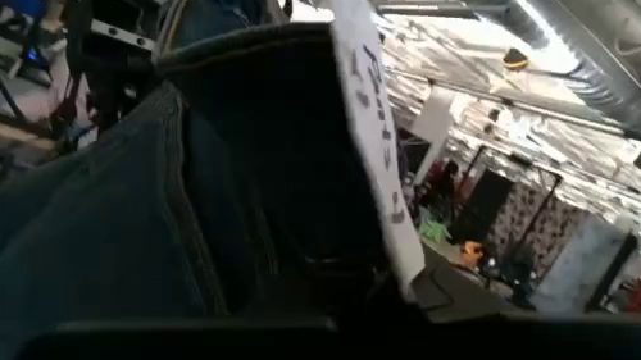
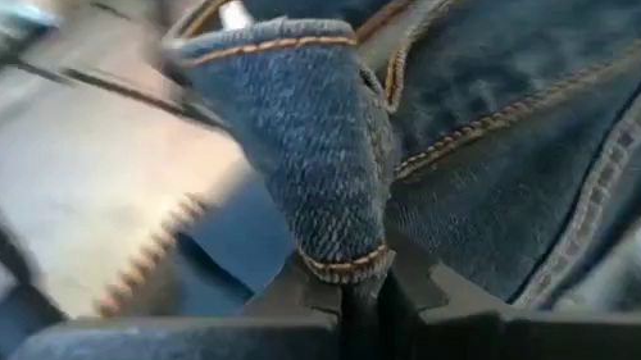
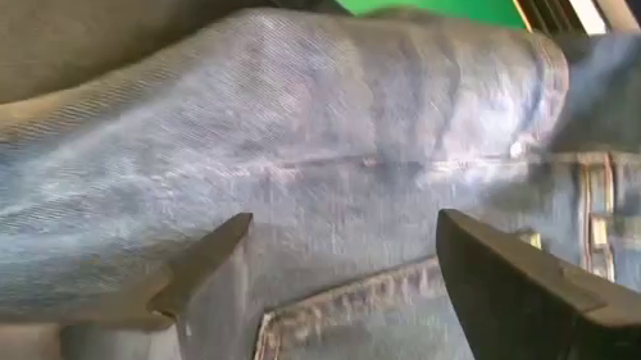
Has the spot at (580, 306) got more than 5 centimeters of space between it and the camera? Yep
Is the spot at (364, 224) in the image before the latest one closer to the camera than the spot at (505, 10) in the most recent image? Yep
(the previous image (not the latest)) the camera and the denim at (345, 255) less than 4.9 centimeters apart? Nope
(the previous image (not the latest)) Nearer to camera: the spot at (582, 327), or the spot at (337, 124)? spot at (582, 327)
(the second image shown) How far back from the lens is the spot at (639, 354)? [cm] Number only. 3.7
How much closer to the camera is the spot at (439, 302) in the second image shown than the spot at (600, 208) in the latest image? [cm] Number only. 16.0
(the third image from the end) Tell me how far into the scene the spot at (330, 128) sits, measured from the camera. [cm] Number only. 7.9
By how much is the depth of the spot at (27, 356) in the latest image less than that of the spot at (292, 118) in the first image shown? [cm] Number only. 4.4
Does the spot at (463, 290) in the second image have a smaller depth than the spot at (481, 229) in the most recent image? Yep
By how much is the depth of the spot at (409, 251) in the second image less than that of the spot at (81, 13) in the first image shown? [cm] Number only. 24.1
